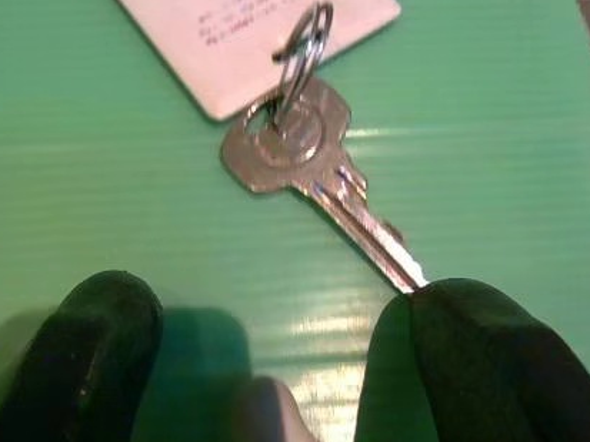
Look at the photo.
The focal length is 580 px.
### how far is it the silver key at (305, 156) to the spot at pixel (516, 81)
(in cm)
5.6 centimeters

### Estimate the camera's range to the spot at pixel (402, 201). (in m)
0.125 meters

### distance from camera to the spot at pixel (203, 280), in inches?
4.5 inches

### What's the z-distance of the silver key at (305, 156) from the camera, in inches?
4.8 inches

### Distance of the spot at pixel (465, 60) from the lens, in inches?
5.6 inches

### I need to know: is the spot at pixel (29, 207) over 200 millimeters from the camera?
no

